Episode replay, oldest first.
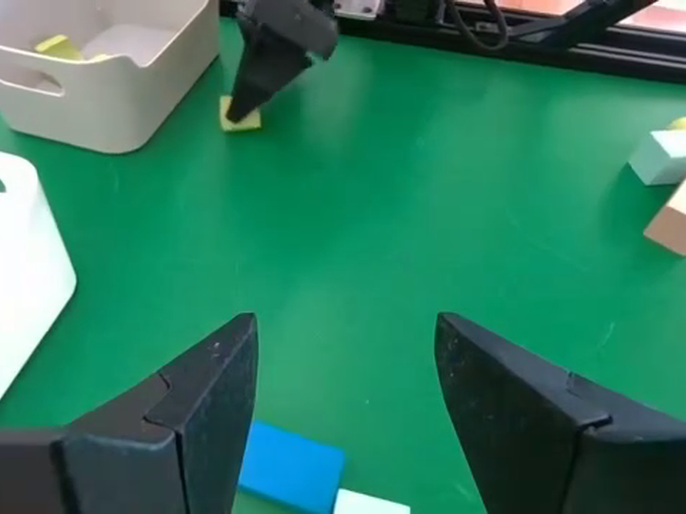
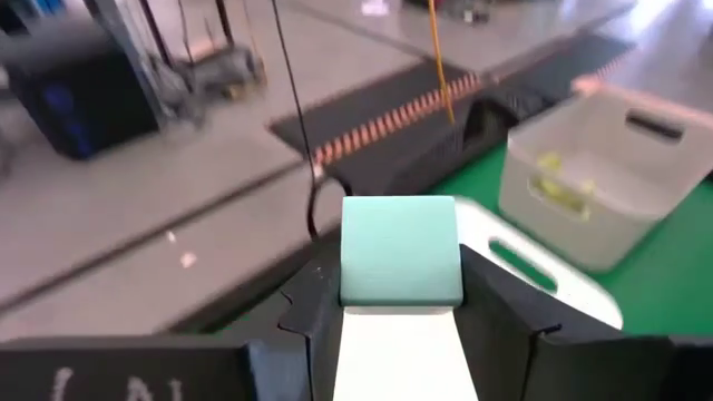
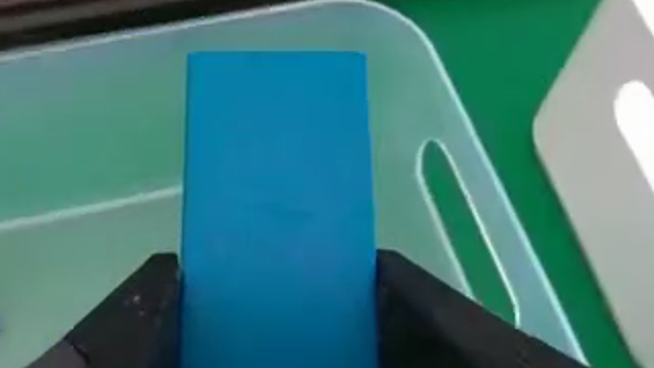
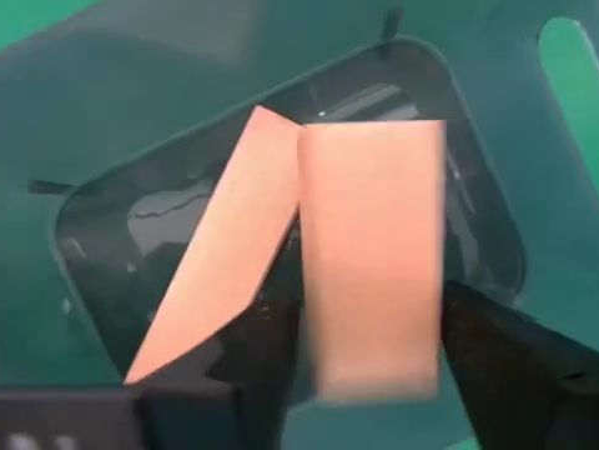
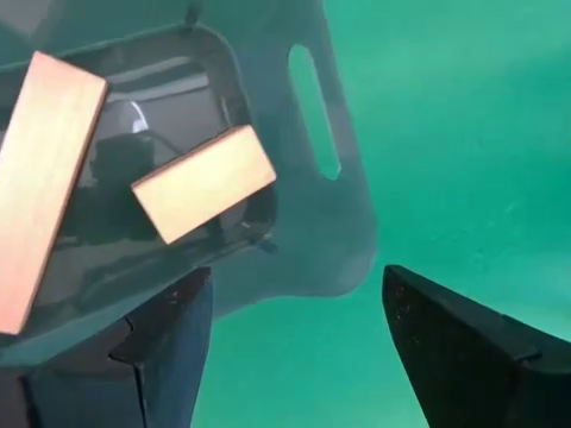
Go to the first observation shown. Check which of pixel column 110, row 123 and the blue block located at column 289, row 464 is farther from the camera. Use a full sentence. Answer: From the camera's viewpoint, the farther of pixel column 110, row 123 and the blue block located at column 289, row 464 is pixel column 110, row 123.
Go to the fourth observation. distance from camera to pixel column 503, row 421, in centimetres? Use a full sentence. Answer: In camera coordinates, pixel column 503, row 421 has a depth of 6.9 centimetres.
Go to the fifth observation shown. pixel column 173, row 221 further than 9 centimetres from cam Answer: yes
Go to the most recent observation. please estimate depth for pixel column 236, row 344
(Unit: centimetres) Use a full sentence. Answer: The range from the camera to pixel column 236, row 344 is 22.7 centimetres.
